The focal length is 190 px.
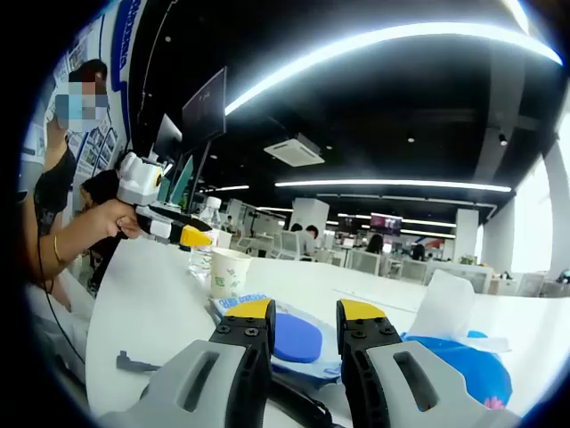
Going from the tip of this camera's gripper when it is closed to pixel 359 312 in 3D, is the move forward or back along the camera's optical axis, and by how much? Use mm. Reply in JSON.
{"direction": "back", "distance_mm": 38}

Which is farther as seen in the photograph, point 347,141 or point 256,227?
point 256,227

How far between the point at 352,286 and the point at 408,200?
462.2 centimetres

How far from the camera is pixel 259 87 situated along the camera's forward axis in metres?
2.055

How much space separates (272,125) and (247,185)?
8.531ft

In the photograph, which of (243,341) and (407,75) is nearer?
(243,341)

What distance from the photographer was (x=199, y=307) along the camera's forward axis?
230 millimetres

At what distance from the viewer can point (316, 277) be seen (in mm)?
703

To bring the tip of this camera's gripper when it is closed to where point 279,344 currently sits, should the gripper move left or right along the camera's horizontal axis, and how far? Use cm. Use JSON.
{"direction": "left", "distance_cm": 3.8}

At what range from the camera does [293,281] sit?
56.8cm

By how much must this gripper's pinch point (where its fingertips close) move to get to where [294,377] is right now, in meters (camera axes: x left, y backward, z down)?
(0.019, -0.002, 0.096)

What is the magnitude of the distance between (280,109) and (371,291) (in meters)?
3.018

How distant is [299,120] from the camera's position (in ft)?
9.718

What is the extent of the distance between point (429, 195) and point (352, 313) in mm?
5160

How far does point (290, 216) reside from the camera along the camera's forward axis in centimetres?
531.4

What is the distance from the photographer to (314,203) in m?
5.031

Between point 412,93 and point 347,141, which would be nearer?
point 412,93

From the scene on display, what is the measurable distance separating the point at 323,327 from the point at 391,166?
3988 mm

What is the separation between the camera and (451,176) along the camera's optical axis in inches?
119.37

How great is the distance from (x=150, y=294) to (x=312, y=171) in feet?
15.488

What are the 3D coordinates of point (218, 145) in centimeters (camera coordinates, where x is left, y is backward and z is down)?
(215.7, -425.1, -183.1)

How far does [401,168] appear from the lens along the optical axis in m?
3.517

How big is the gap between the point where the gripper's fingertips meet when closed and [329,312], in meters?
0.262

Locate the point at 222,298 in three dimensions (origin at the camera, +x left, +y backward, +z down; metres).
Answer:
(0.135, -0.275, 0.136)

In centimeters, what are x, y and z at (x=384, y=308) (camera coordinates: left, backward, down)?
(-21.1, -41.6, 23.5)

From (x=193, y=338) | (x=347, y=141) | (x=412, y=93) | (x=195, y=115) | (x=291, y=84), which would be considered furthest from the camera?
(x=347, y=141)

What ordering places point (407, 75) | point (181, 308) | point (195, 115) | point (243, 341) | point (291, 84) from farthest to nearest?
point (291, 84), point (407, 75), point (195, 115), point (181, 308), point (243, 341)
